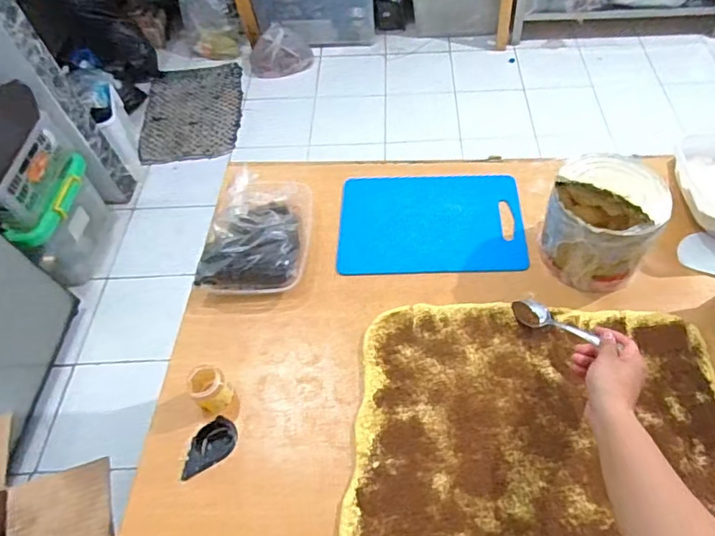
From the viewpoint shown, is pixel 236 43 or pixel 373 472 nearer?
pixel 373 472

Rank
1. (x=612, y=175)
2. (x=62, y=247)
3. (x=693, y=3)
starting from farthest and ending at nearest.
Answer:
(x=693, y=3) > (x=62, y=247) > (x=612, y=175)

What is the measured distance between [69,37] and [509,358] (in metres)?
2.069

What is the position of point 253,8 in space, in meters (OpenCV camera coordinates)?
(-0.405, -1.044, 2.116)

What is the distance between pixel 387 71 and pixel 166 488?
73.75 inches

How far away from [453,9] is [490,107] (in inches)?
19.85

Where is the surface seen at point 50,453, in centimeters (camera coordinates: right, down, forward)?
(-76.5, 47.2, 142.9)

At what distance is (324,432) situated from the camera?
640 mm

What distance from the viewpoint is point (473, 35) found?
2.137 m

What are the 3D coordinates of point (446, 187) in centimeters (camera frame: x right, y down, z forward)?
(15.7, -13.8, 86.4)

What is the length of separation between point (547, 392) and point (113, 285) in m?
1.454

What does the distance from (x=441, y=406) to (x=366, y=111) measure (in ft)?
5.251

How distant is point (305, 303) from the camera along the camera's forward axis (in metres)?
0.752

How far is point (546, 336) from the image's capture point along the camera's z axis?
66.4 cm

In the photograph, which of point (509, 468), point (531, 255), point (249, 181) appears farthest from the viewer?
point (249, 181)

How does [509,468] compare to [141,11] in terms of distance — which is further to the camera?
[141,11]

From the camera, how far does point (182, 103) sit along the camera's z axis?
7.053ft

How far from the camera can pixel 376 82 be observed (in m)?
2.090

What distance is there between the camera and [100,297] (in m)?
1.656

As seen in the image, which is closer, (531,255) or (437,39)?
(531,255)

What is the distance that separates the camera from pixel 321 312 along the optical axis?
0.743 meters

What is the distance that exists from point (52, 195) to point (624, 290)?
153.8 cm

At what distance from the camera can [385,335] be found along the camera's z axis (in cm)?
70.2
